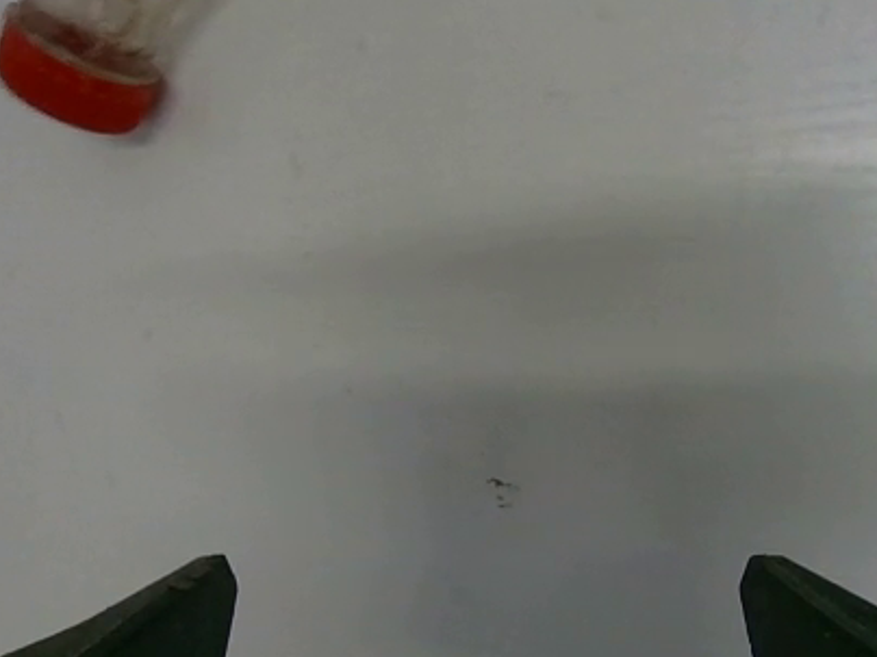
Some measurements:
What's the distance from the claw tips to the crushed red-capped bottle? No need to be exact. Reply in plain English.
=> Looks like 190 mm.
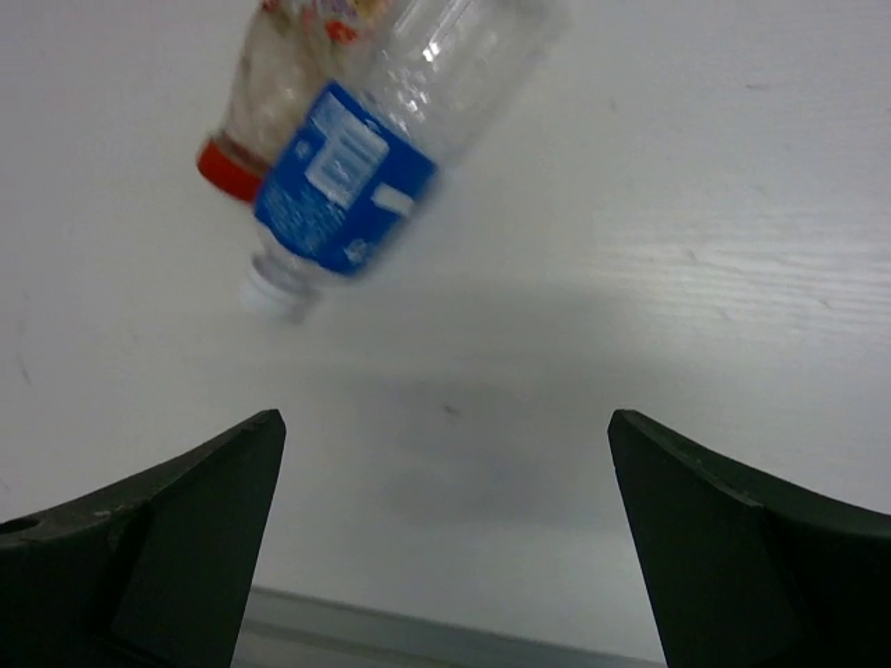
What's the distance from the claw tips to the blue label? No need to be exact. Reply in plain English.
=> Looks like 129 mm.
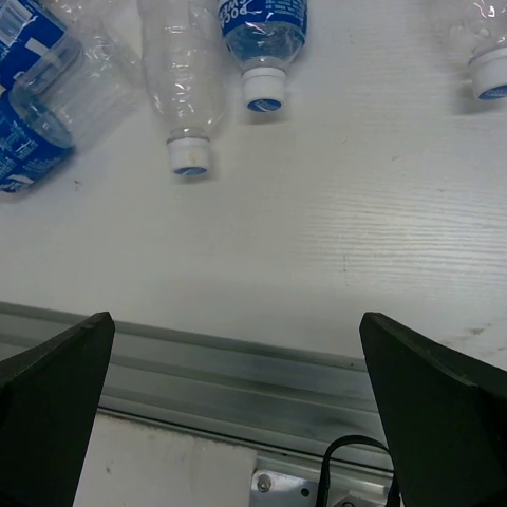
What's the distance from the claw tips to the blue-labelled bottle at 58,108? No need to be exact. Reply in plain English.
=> Looks like 325 mm.
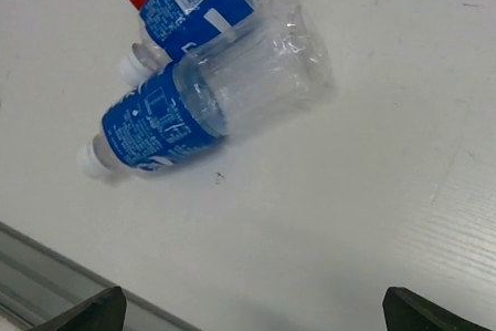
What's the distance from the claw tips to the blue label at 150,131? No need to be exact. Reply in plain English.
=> Looks like 192 mm.
